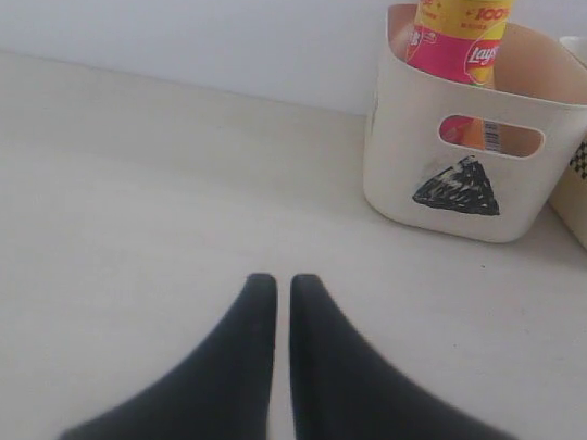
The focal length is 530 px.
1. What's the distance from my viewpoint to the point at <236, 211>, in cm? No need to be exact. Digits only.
47
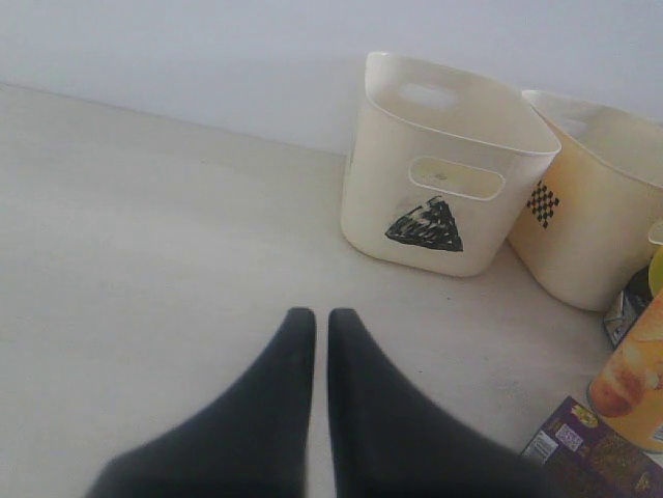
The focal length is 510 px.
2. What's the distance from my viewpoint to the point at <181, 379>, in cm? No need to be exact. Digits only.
33
